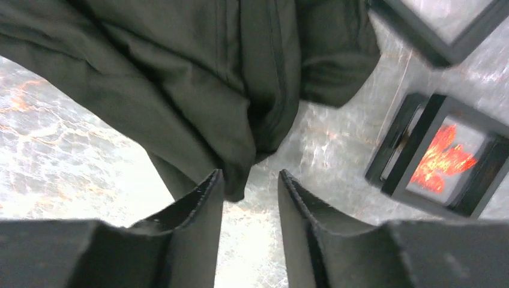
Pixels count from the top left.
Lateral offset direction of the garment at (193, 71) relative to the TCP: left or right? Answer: left
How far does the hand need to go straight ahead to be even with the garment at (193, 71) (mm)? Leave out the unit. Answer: 60
